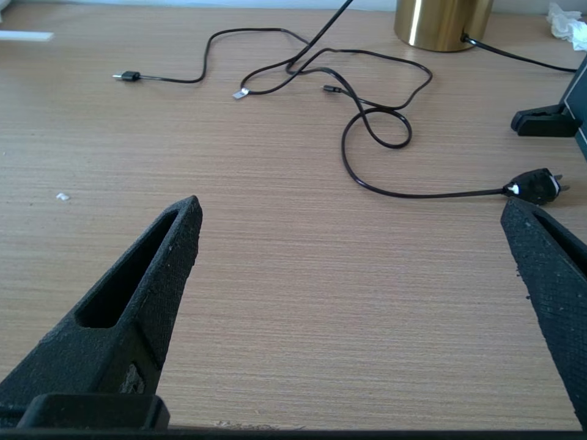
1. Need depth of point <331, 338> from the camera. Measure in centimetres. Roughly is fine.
It's about 27 cm away.
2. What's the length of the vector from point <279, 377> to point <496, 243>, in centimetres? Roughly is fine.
20 cm or so.
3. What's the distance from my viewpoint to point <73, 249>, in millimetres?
About 332 mm.
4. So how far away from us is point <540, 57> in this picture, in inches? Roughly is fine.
Looks like 18 in.
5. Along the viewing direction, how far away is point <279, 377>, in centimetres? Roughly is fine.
The camera is 26 cm from point <279, 377>.
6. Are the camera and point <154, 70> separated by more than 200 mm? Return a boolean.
true
